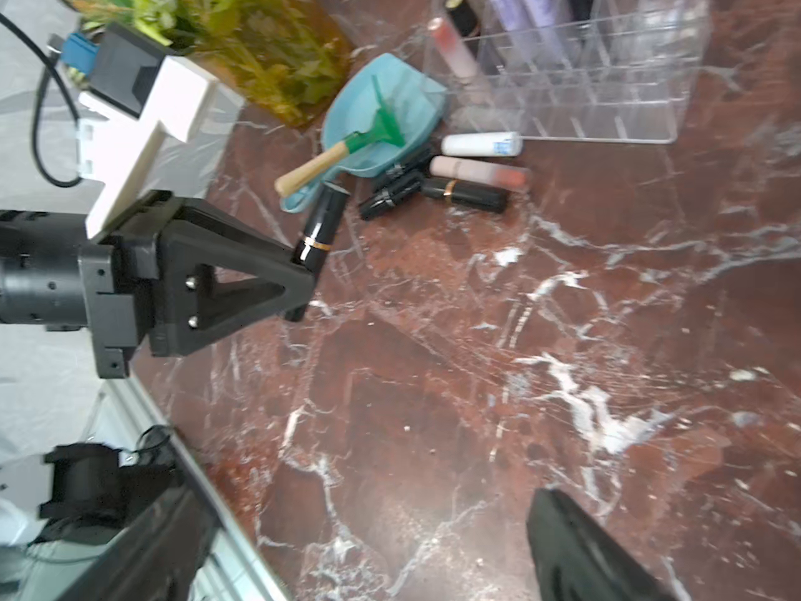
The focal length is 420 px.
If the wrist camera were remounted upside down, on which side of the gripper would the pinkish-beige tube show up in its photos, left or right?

left

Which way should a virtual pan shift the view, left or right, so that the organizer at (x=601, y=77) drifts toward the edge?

left

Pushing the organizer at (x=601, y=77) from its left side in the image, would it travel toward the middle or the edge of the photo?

the edge

